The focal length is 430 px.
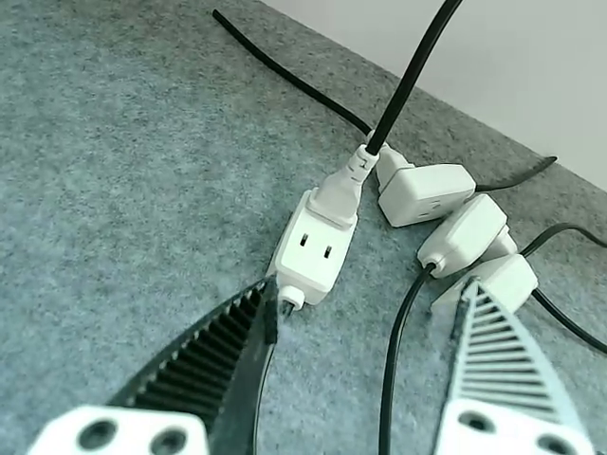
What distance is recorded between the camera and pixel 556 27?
0.270m

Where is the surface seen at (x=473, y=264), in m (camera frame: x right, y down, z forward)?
(0.092, 0.020, 0.231)

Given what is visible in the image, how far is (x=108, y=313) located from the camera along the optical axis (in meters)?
0.165

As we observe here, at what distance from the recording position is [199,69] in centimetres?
25.5

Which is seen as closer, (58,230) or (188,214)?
(58,230)

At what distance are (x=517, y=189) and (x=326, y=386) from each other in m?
0.205

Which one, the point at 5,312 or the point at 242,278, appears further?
the point at 242,278

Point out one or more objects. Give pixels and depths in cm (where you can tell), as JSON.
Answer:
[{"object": "thick black lead", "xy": [408, 85], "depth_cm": 15.5}, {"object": "sawtooth ridge", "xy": [213, 355], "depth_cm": 9.5}, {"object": "thin black wire", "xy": [395, 350]}]

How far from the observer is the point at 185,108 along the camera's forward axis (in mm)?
235

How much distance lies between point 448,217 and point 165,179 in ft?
0.484

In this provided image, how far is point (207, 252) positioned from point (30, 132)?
97 millimetres

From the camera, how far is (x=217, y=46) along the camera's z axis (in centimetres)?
27.1

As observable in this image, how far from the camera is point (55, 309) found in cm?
15.9

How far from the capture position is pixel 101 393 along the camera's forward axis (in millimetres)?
150

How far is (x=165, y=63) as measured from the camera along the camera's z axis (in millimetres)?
248

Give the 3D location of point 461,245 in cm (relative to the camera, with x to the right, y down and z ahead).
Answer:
(7.7, 0.8, 21.0)

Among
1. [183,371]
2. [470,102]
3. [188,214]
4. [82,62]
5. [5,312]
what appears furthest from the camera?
[470,102]

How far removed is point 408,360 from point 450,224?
0.237 feet
